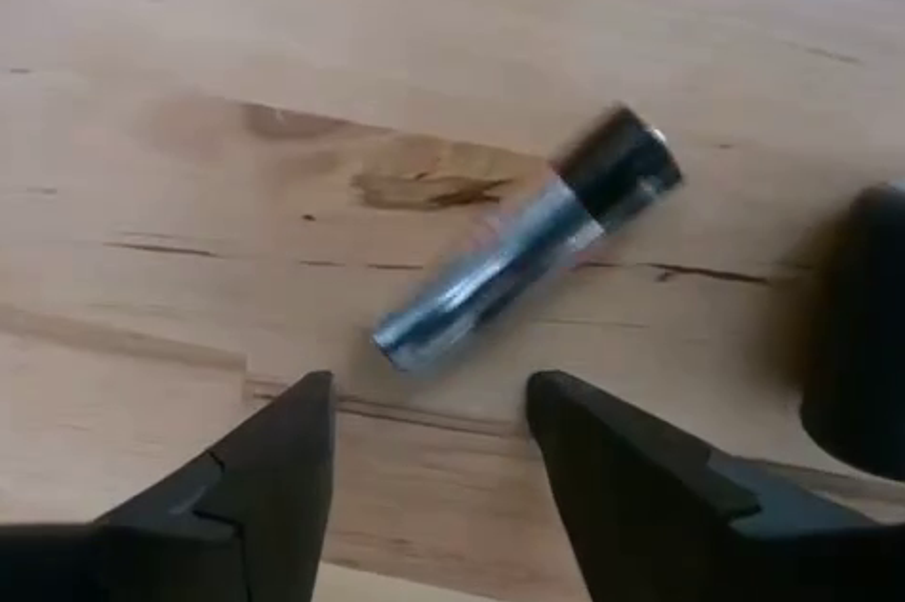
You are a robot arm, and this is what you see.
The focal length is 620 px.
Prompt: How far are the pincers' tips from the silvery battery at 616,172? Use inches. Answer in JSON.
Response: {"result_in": 2}

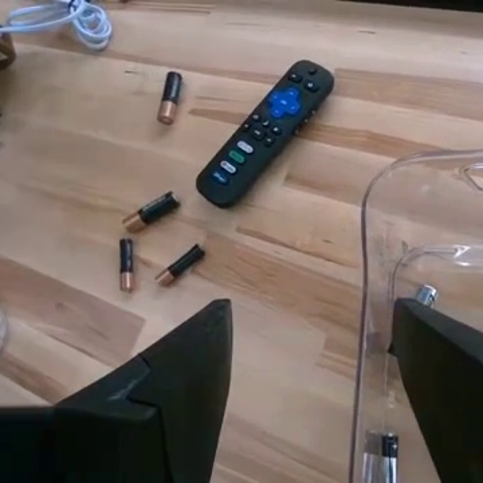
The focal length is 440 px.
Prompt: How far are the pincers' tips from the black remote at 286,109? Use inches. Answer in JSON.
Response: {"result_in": 10}

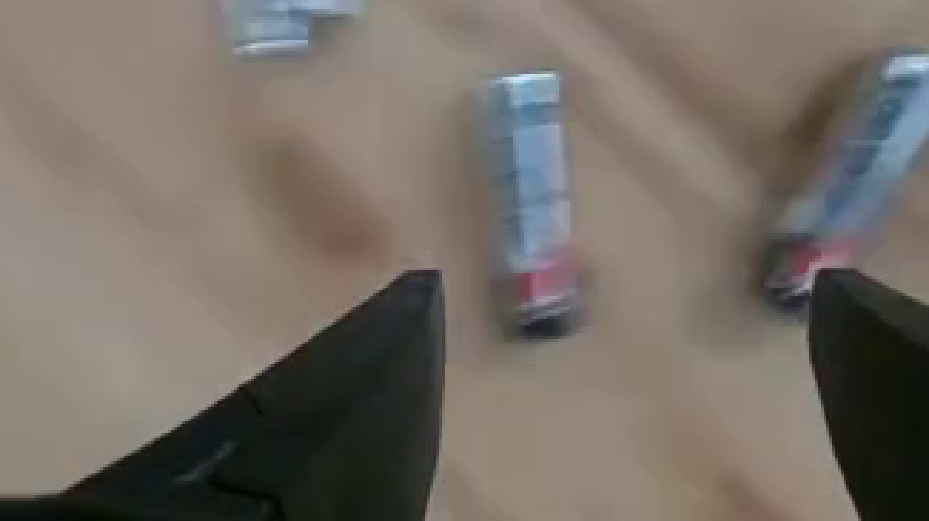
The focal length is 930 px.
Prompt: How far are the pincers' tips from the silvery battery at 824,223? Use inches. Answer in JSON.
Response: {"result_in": 3}

